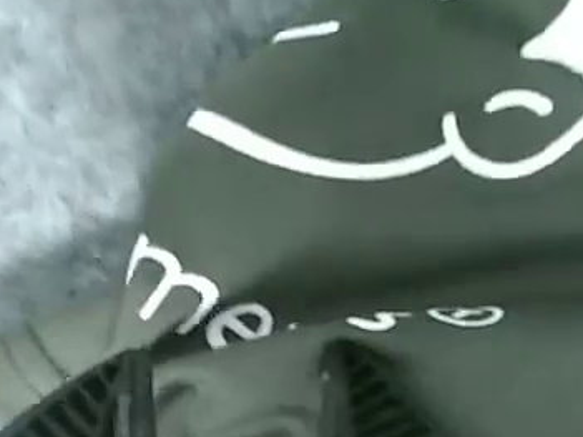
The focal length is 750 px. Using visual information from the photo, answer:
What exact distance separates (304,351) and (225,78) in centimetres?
5.2

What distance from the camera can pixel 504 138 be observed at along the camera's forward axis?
5.59 inches

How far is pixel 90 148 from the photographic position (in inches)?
6.27

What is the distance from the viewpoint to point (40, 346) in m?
0.15

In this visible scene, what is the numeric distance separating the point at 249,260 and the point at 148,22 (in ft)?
0.18

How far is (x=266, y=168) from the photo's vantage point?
5.48 inches

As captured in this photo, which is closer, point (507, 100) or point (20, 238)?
point (507, 100)

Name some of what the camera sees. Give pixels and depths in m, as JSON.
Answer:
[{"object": "olive shirt", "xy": [465, 226], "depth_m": 0.145}]

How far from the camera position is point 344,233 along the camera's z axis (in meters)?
0.14

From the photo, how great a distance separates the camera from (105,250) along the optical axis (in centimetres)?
16.6

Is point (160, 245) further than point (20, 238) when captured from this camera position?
No

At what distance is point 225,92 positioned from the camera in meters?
0.14

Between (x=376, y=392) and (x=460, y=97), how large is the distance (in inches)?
2.19

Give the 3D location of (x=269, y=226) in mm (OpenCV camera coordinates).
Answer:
(-4, 2, 141)

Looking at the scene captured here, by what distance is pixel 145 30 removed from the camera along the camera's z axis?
0.504 feet

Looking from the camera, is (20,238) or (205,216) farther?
(20,238)

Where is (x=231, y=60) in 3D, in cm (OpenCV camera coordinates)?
(-1.2, -3.3, 15.7)

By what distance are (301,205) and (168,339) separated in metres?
0.04
